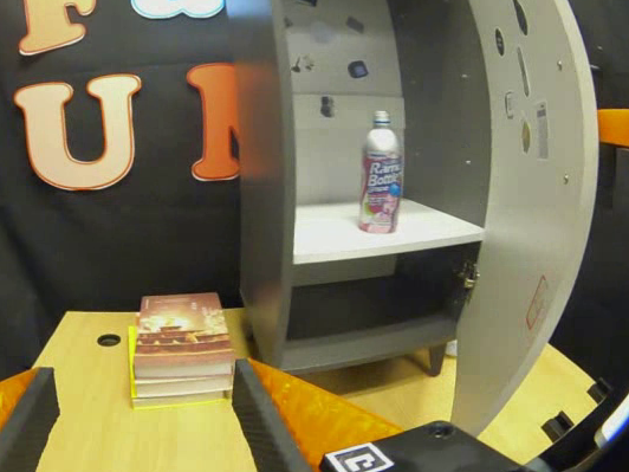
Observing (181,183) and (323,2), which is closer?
(323,2)

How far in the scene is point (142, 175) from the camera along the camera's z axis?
2.676 ft

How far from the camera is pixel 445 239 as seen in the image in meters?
0.575

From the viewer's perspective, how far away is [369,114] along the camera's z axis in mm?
777

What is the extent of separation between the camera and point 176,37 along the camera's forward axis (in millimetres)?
750

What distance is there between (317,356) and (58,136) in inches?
31.24

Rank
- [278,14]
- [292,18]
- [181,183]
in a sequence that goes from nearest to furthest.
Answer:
[278,14] < [292,18] < [181,183]

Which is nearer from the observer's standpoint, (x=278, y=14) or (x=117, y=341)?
(x=278, y=14)

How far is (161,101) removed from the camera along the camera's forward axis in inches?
30.55

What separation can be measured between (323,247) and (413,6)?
0.583 metres

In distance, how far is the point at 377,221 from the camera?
57.7cm

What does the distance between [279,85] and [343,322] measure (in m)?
0.462

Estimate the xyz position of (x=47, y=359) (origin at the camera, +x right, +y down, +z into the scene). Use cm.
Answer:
(-52.6, 32.3, 62.0)

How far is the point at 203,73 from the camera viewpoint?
0.783 meters

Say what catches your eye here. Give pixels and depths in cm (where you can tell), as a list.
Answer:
- pale door [523,160]
- bottle [380,173]: 55.0 cm
- grey cabinet [264,123]: 50.9 cm

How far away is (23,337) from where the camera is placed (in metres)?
0.822

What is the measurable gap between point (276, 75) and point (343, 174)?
1.326ft

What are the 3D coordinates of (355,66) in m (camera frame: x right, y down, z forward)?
(0.118, -0.387, 0.738)
